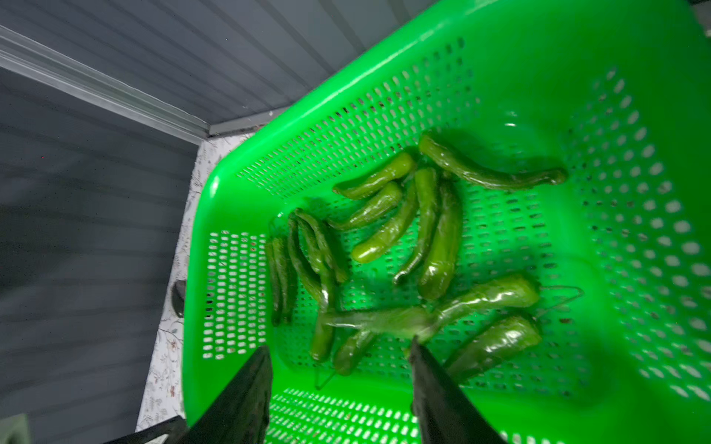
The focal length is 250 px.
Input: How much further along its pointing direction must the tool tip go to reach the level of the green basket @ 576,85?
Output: 9.6cm
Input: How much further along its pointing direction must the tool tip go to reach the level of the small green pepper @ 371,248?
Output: 12.7cm
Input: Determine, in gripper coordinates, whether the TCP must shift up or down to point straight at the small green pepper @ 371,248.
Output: Down
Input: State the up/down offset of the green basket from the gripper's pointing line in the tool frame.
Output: Up by 8.7cm
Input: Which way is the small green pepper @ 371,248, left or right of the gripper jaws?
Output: Right
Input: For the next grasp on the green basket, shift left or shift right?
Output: Right
